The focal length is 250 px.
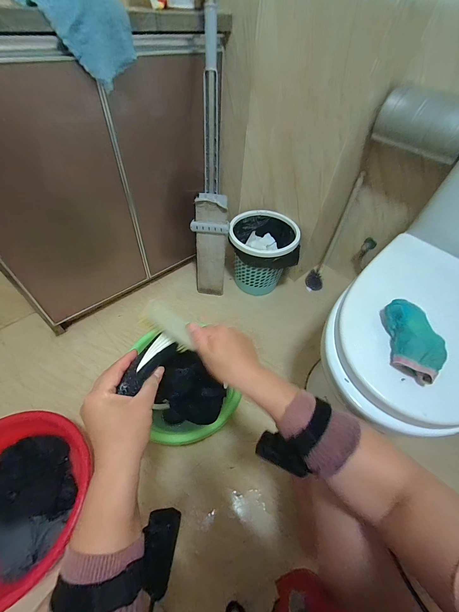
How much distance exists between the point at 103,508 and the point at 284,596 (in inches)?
12.15

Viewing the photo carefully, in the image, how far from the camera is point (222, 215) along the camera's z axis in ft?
2.892

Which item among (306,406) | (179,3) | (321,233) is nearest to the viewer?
(306,406)

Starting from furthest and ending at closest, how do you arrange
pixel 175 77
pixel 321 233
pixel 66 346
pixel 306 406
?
pixel 321 233, pixel 66 346, pixel 175 77, pixel 306 406

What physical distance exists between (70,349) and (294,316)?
867mm

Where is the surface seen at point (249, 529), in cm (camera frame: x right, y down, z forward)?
(5.2, 56.7, 64.1)

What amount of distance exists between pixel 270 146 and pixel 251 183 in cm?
13.6

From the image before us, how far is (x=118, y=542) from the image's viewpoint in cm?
23.5

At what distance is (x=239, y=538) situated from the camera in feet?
2.058

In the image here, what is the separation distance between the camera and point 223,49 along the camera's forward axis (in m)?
0.719

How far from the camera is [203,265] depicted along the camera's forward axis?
3.302 ft

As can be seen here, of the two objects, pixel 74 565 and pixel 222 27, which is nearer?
pixel 74 565

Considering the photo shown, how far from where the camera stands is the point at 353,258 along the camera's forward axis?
3.619 ft

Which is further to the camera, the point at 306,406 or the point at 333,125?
the point at 333,125

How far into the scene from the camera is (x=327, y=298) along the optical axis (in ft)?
3.500

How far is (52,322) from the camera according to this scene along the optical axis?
880 millimetres

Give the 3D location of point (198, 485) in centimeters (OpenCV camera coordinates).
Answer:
(-8.5, 48.4, 68.1)

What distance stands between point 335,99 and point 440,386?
3.086ft

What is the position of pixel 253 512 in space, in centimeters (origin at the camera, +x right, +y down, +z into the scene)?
(6.3, 54.1, 66.2)

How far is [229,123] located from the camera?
32.79 inches

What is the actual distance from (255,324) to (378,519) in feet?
2.623

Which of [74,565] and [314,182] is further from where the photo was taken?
[314,182]

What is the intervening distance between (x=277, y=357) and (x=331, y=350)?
0.418m
